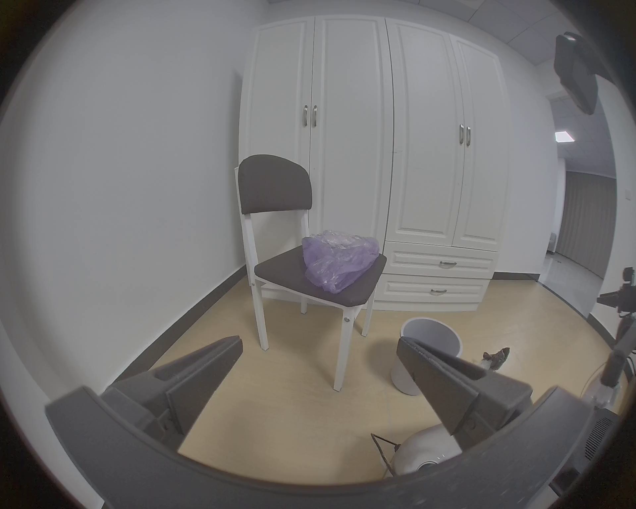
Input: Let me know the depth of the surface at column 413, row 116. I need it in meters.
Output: 0.614 m
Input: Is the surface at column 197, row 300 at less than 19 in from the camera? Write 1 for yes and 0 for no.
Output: 0
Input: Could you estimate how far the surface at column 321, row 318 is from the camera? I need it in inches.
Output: 36.8 in
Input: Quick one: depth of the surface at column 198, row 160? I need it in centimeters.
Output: 74.2 cm
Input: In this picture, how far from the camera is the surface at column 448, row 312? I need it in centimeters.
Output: 93.4 cm
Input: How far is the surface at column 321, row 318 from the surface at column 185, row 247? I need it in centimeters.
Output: 83.3 cm
